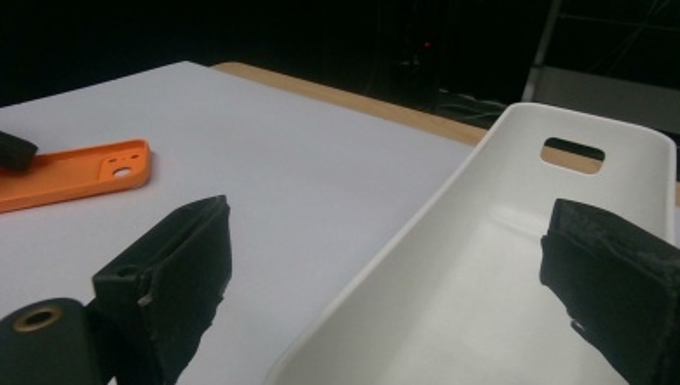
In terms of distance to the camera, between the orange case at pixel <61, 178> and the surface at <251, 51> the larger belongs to the surface at <251, 51>.
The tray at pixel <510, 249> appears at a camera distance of 0.279 metres.
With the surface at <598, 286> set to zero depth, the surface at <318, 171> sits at 0.297 metres.
